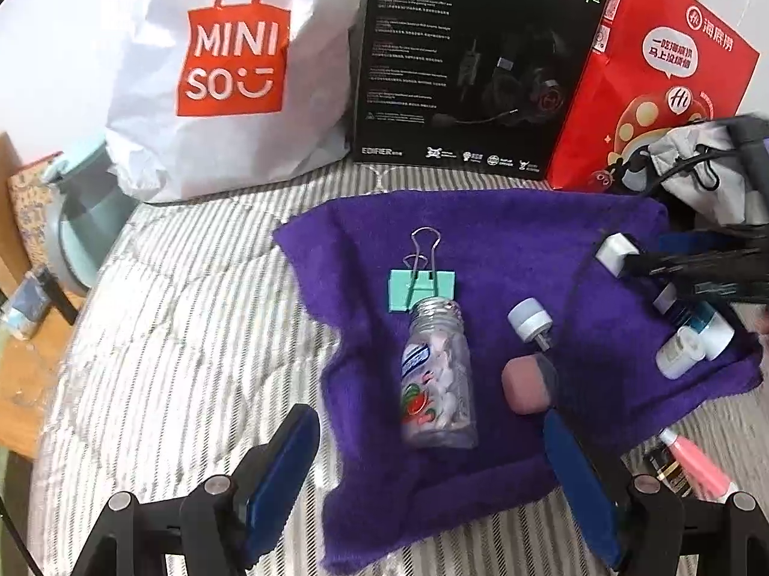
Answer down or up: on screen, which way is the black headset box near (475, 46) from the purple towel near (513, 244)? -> Up
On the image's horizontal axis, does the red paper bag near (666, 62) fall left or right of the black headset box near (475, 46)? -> Right
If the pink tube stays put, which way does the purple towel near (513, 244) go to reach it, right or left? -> Right
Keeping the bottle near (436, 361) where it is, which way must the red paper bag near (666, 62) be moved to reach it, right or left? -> Left
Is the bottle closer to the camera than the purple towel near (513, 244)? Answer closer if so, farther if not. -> Closer
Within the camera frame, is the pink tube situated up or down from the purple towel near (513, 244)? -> Down
